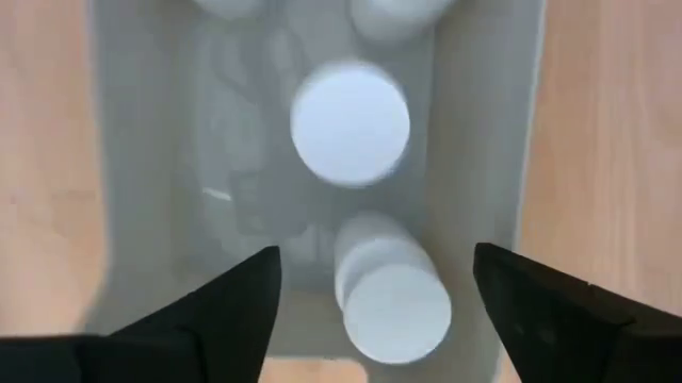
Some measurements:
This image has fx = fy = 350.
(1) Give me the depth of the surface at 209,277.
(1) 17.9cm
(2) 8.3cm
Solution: (1) 17.9cm
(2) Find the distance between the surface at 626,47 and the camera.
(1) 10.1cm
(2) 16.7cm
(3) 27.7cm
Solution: (2) 16.7cm
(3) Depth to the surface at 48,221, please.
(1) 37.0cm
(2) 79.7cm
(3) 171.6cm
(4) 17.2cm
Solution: (4) 17.2cm
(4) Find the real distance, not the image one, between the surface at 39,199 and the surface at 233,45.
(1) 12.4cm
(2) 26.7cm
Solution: (1) 12.4cm
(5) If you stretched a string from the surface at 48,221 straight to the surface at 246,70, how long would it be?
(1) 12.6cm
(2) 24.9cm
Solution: (1) 12.6cm
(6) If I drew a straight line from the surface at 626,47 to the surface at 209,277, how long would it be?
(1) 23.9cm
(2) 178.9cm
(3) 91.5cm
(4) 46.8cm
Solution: (1) 23.9cm
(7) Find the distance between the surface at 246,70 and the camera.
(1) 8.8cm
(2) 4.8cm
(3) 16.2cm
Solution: (3) 16.2cm
